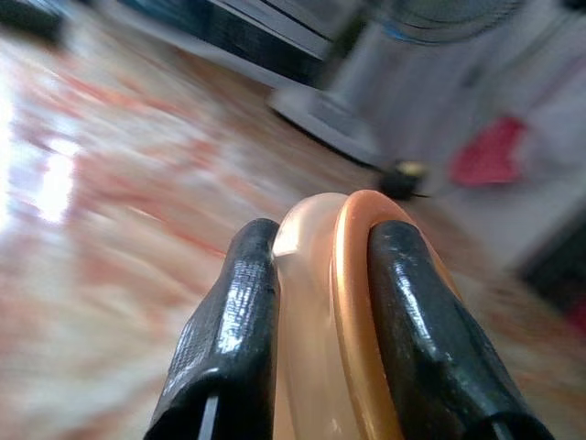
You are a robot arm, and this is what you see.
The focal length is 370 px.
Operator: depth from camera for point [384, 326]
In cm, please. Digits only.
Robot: 7.0
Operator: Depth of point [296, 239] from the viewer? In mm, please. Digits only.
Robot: 88
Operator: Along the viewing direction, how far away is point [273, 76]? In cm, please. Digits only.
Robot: 95.6
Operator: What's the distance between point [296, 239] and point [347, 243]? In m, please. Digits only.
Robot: 0.013
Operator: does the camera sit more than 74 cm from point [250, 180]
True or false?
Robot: False.
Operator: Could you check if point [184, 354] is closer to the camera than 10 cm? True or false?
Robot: True.
